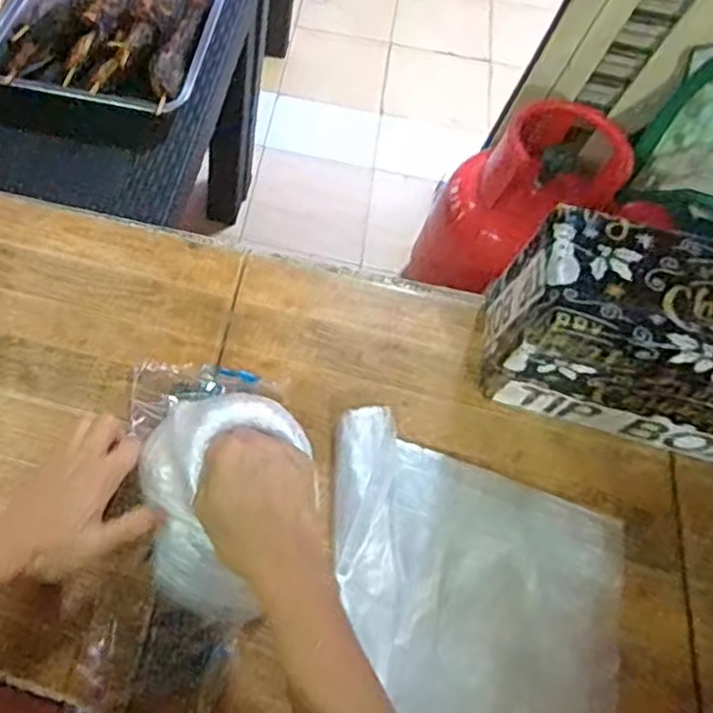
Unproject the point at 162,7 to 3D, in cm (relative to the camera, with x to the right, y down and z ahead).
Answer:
(-27.9, -50.8, 87.7)

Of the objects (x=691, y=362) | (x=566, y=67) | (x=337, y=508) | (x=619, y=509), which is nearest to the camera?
(x=691, y=362)

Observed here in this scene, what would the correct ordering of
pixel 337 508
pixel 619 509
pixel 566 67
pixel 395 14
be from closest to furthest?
pixel 337 508 < pixel 619 509 < pixel 566 67 < pixel 395 14

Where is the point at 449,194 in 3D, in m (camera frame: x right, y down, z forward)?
(0.174, -0.333, 1.392)

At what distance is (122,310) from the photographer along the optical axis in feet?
2.084

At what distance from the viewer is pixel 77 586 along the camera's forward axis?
55.7cm

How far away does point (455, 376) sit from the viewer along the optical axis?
69.5cm

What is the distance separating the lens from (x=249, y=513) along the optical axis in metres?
0.468

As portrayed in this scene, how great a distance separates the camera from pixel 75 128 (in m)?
0.825

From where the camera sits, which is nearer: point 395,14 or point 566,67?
point 566,67

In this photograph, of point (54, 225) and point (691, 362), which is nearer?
point (691, 362)

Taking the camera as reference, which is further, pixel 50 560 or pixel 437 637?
pixel 437 637

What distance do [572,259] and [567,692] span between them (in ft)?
1.057

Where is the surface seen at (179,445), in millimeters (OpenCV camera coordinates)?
(-136, 63, 518)

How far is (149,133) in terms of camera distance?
2.720 feet

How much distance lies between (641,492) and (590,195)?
2.634 ft

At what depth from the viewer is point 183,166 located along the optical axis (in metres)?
0.823

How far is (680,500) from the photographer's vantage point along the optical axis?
2.325 ft

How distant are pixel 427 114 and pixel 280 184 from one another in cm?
57.4

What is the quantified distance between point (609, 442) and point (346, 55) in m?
1.952

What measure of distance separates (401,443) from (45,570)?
311 mm

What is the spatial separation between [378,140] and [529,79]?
2.317 feet

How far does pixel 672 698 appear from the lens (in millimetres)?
648
